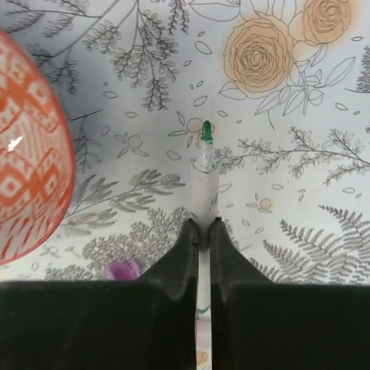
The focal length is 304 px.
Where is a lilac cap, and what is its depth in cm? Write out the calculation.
Position in the image: (124, 269)
Edges: (110, 272), (139, 269)
Size in pixels = sqrt((139 - 110)^2 + (272 - 269)^2) = 29 px
Real size: about 1.9 cm
Distance from the camera = focal length * real size / size in pixels = 304 * 1.9 / 29 = 19.9 cm
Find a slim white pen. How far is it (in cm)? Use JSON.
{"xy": [206, 173], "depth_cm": 13.1}
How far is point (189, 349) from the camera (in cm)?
6.6
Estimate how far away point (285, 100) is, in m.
0.18
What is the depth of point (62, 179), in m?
0.14
